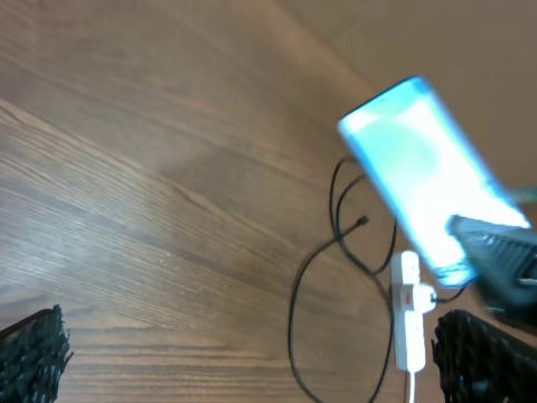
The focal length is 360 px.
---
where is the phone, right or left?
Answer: right
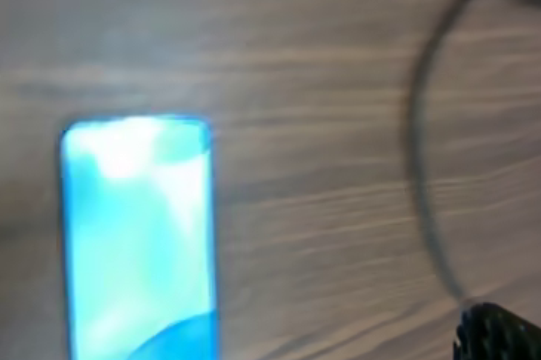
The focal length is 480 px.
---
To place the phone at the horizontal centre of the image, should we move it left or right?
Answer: right
